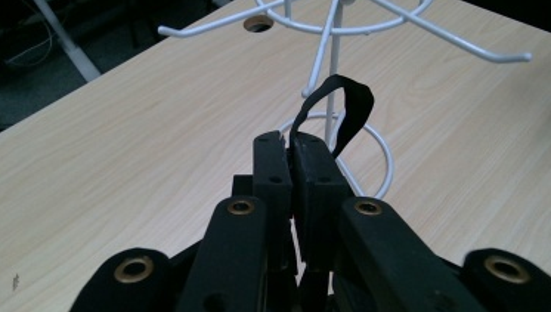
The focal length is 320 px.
[request] Say whether the spot at pixel (45, 190) is located less than 87cm from the camera that shot this.
[reply] yep
[request] Is the distance from the camera to the spot at pixel (294, 14) smaller than the distance from the camera to the spot at pixel (14, 53)?
[reply] yep
[request] Guess how far the spot at pixel (62, 2) is from the lens. Tell me briefly.
[reply] The spot at pixel (62, 2) is at a depth of 162.4cm.
[request] Identify whichever of the spot at pixel (285, 169) and the spot at pixel (477, 99) lies farther from the camera. Answer in a sentence.
[reply] Ranking the spot at pixel (285, 169) and the spot at pixel (477, 99) by depth, the farther comes out as the spot at pixel (477, 99).
[request] what depth is the spot at pixel (220, 127) at
Answer in a sentence.
[reply] The picture puts the spot at pixel (220, 127) at a depth of 39.6cm.
[request] Estimate the distance that separates the spot at pixel (45, 190) and the spot at pixel (285, 169). Reply in plain English.
[reply] Straight-line distance, the spot at pixel (45, 190) to the spot at pixel (285, 169): 37.9cm.
